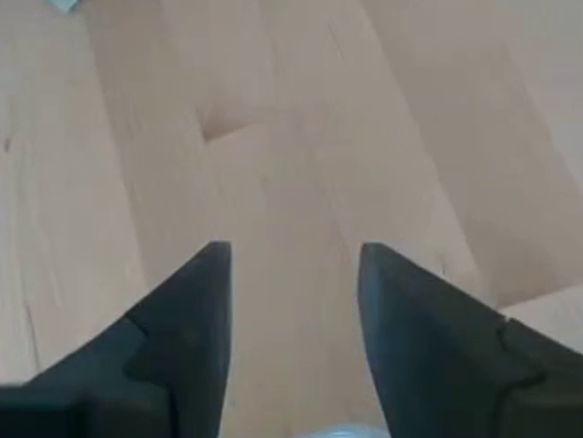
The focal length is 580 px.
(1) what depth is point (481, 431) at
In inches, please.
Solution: 2.6 in.
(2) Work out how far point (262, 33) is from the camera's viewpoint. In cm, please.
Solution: That's 28.5 cm.
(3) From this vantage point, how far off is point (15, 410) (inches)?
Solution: The camera is 1.4 in from point (15, 410).
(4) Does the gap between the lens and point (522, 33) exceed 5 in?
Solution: Yes
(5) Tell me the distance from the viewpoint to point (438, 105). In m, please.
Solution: 0.257 m.
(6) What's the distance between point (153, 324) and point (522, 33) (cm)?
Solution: It comes to 23.5 cm.
